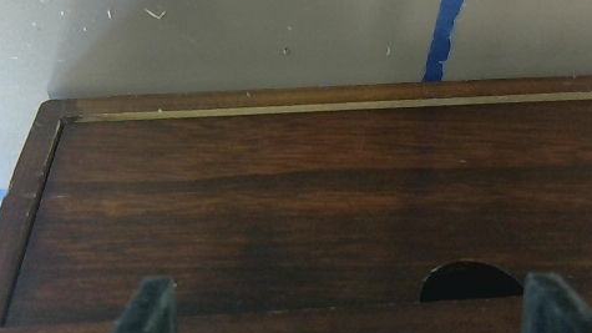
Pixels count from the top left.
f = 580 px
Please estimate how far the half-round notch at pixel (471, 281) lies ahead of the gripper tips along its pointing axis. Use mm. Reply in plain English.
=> The gripper's remaining advance to be level with the half-round notch at pixel (471, 281) is 45 mm.
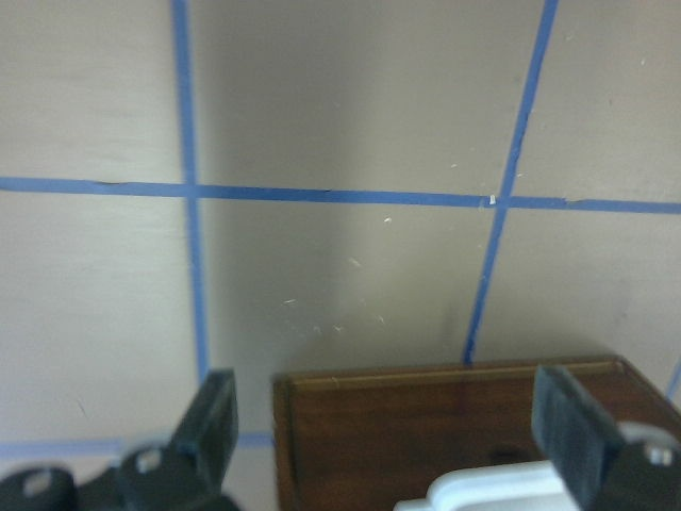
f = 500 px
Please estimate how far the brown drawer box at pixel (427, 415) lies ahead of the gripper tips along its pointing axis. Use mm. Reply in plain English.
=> The gripper's remaining advance to be level with the brown drawer box at pixel (427, 415) is 221 mm.
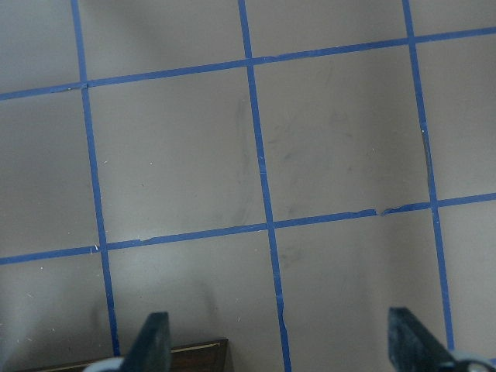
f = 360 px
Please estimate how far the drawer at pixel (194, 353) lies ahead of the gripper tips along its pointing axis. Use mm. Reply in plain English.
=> The gripper's remaining advance to be level with the drawer at pixel (194, 353) is 316 mm.
